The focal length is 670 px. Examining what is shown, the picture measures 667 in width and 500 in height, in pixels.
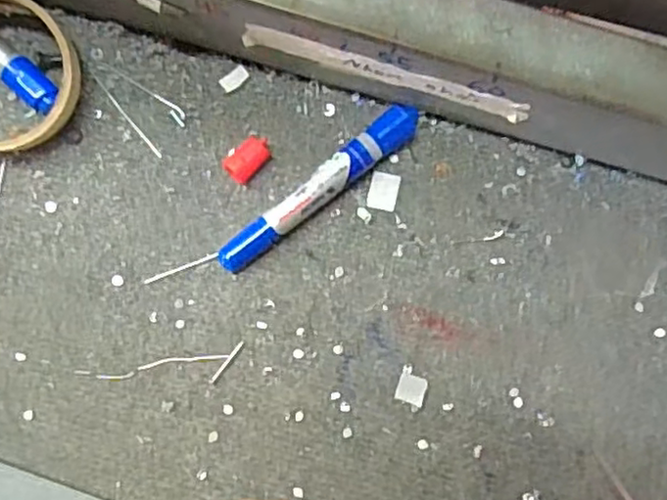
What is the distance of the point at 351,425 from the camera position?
378mm

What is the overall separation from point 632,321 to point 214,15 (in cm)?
29.3

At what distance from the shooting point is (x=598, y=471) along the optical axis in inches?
15.21

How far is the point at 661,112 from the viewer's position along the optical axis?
1.062 ft

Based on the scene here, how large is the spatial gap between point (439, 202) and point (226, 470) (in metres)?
0.195

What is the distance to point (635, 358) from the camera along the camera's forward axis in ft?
1.300

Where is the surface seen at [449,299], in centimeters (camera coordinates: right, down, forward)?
(6.7, 2.9, 39.1)

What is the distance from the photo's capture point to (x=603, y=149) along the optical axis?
0.398m

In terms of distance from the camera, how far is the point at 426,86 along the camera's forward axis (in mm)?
356

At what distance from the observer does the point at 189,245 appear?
0.380 metres

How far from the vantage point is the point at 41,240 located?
1.217ft

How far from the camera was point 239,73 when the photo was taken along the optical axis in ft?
1.275

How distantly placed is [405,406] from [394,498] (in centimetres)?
5.1

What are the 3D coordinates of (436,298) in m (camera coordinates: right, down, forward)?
(0.060, 0.029, 0.390)

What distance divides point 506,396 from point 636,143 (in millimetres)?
167

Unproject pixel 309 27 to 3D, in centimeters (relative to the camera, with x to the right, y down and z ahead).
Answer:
(-1.2, -10.9, 32.5)

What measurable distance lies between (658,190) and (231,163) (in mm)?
254

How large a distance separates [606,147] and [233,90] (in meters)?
0.223
